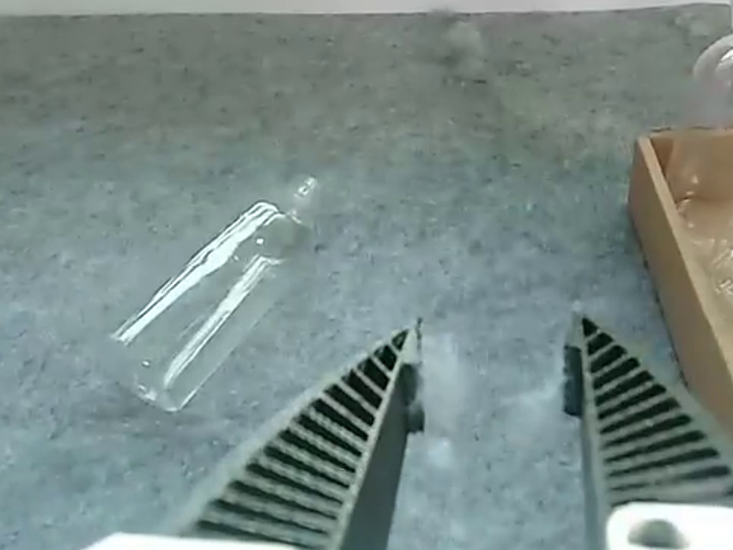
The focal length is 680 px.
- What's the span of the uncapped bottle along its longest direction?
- Roughly 11.2 centimetres.
